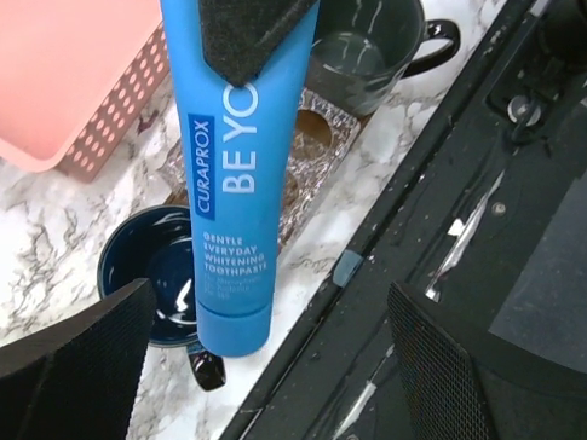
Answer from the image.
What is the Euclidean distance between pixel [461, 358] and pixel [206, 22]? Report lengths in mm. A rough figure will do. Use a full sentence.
The Euclidean distance from pixel [461, 358] to pixel [206, 22] measures 95 millimetres.
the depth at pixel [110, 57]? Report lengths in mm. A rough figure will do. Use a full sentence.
Relative to the camera, pixel [110, 57] sits at a depth of 429 millimetres.
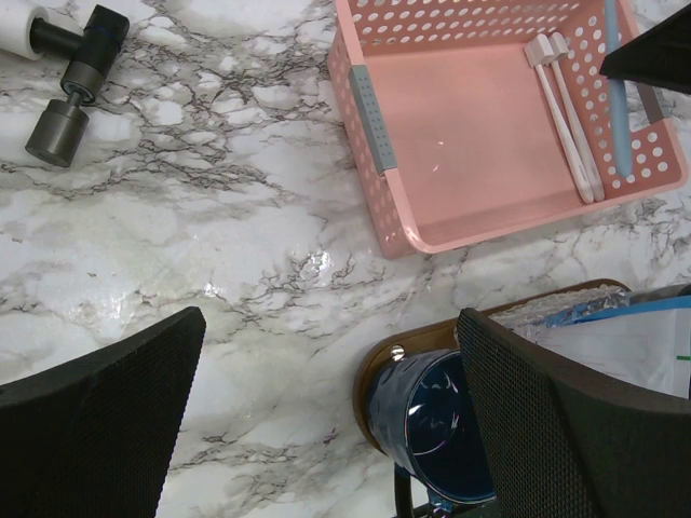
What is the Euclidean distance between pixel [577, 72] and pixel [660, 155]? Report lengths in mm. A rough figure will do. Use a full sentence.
The Euclidean distance from pixel [577, 72] to pixel [660, 155] measures 126 millimetres.
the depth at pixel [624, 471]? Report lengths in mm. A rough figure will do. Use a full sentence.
Relative to the camera, pixel [624, 471] sits at a depth of 62 millimetres.
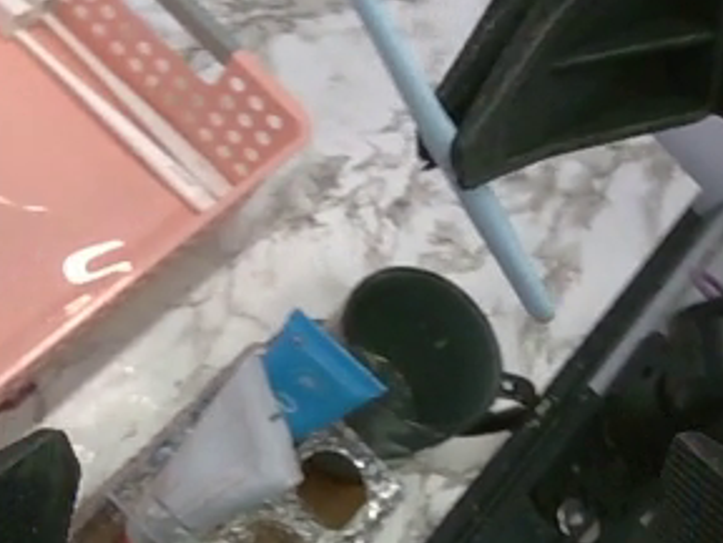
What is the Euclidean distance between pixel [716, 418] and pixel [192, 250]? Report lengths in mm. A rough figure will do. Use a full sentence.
The Euclidean distance from pixel [716, 418] to pixel [192, 250] measures 322 millimetres.
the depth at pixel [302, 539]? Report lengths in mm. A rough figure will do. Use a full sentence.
Relative to the camera, pixel [302, 539] sits at a depth of 494 millimetres.
